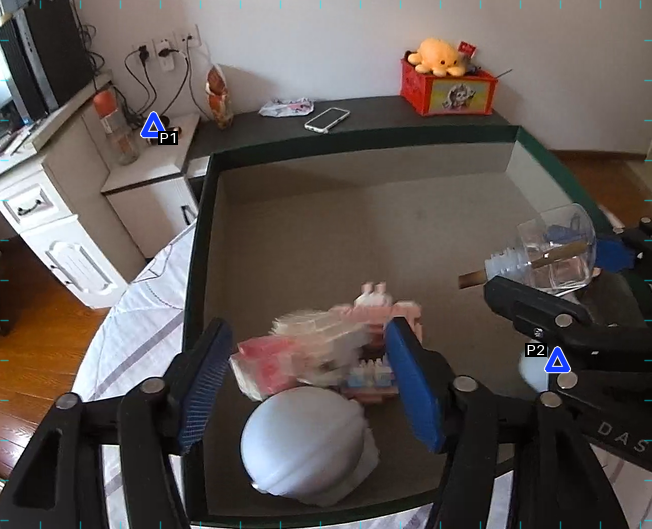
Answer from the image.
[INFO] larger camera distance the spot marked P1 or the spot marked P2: the spot marked P1
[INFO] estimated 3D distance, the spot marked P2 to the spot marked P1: 1.24 m
